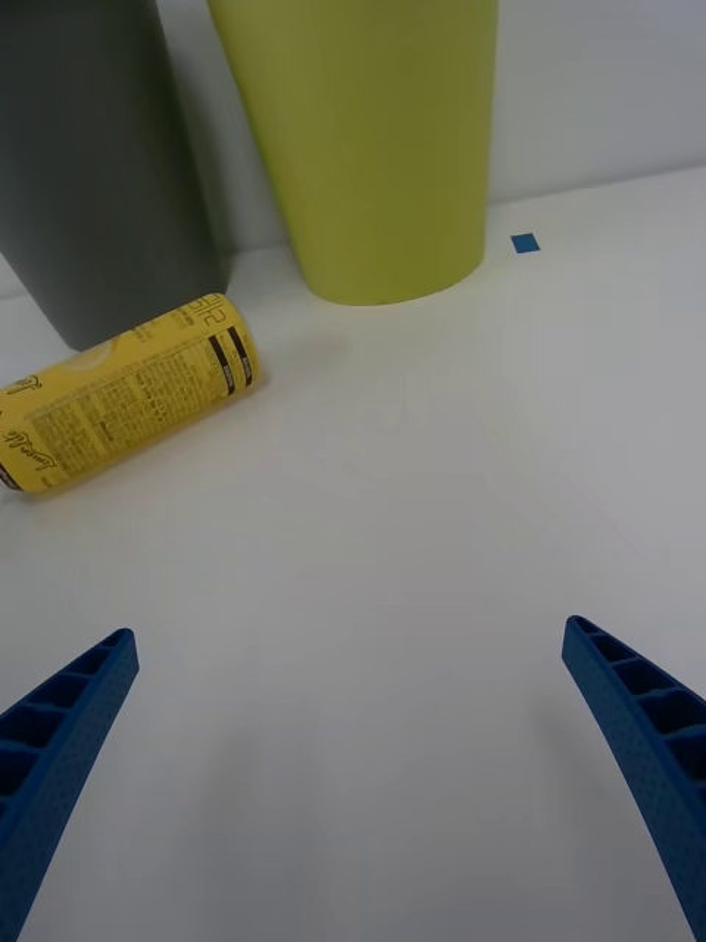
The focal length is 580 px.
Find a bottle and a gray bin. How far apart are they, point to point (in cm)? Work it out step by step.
Bottle: at (124, 390), depth ≈ 33.3 cm
Gray bin: at (87, 162), depth ≈ 37.9 cm
Offset in the image plane ≈ 16.4 cm
Depth offset = 37.9 - 33.3 = 4.6 cm
Total distance = √(offset in the image plane² + depth offset²) = √(16.4² + 4.6²) = 17.0 cm
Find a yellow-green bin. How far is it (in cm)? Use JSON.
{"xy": [368, 134], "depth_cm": 35.9}
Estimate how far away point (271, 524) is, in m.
0.299
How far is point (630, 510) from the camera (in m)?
0.263
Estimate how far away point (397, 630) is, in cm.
24.0
